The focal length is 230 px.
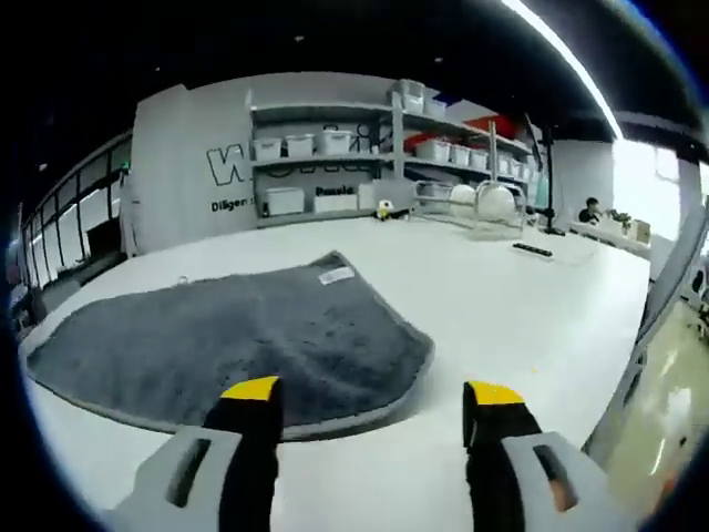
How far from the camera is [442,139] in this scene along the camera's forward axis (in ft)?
9.697

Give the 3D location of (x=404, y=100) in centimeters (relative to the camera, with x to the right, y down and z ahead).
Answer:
(43.1, -198.8, 208.7)

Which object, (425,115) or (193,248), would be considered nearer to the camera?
(193,248)

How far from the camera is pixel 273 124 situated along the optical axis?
7.034 feet

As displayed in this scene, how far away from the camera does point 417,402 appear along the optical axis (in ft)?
0.463

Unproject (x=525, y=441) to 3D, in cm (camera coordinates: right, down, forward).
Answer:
(5.4, 5.6, 5.0)

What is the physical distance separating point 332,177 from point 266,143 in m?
0.970

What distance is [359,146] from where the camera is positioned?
265.2 centimetres

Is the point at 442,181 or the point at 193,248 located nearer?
the point at 193,248

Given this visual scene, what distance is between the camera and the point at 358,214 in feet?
7.958

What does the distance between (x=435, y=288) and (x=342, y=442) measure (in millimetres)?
248

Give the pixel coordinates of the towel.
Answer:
(233, 338)

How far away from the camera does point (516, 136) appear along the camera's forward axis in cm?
341.7

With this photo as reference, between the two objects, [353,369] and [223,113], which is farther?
[223,113]

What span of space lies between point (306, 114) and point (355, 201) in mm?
1144

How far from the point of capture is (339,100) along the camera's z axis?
234.8 centimetres

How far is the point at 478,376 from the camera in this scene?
0.512 feet

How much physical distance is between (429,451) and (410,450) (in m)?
0.011
